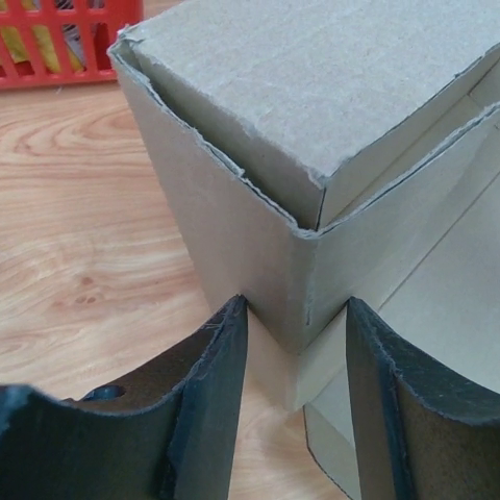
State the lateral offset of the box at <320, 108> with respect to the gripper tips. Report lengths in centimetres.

Roughly 0.6 centimeters right.

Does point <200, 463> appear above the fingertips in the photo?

No.

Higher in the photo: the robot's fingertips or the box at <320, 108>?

In the photo, the box at <320, 108> appears higher than the robot's fingertips.

